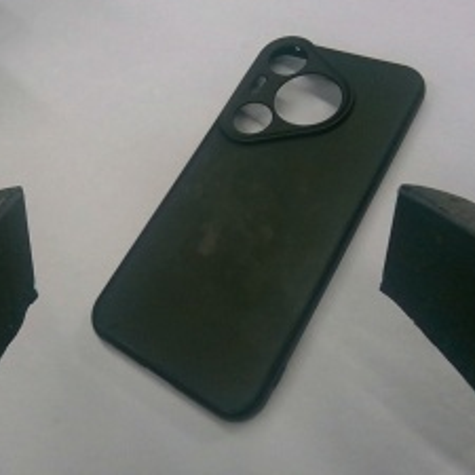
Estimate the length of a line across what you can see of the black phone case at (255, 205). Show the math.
True size ≈ 7.5 cm
Endpoints: (187, 165), (341, 257)
Apparent size = sqrt((341 - 187)^2 + (257 - 165)^2) = 179 px
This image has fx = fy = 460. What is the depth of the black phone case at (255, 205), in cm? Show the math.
Depth = focal length * true size / apparent size = 460 * 7.5 / 179 = 19.3 cm
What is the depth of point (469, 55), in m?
0.194
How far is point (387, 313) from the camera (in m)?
0.159
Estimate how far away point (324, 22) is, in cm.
22.7
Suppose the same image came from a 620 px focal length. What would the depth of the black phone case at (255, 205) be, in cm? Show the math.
Depth = focal length * true size / apparent size = 620 * 7.5 / 179 = 26.0 cm
